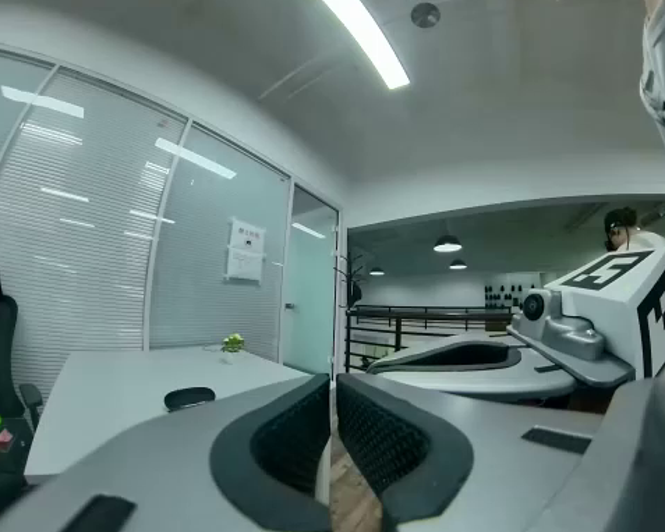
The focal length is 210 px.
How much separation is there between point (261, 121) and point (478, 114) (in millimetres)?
2489

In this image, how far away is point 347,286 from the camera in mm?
2538

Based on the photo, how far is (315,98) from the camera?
2.07 metres

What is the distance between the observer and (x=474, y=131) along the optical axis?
2.00m

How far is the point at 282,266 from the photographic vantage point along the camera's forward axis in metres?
1.92

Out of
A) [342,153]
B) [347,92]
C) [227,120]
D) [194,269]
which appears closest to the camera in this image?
[194,269]

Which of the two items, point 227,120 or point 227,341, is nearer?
point 227,341

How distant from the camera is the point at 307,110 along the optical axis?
2.24 m

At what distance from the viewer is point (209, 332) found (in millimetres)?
1298

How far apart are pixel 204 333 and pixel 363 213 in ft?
7.65

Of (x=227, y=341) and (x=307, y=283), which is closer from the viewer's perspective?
(x=227, y=341)

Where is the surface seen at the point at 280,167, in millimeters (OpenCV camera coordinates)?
(-499, -964, 1926)

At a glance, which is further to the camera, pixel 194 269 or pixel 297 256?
pixel 297 256

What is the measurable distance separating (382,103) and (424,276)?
11.093 feet

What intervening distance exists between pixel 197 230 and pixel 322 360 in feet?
6.53

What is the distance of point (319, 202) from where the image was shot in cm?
253.6

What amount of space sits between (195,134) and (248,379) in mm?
1667

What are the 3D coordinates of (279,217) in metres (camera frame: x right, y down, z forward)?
(-0.497, -0.456, 1.926)

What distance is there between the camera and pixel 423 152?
94.52 inches

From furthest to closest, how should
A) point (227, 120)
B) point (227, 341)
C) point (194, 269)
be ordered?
1. point (227, 120)
2. point (194, 269)
3. point (227, 341)

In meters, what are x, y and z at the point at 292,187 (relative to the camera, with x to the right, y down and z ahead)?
(-0.411, -0.809, 2.067)

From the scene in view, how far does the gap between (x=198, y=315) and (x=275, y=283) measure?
2.376 feet

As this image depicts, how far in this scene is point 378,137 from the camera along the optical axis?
2764 millimetres
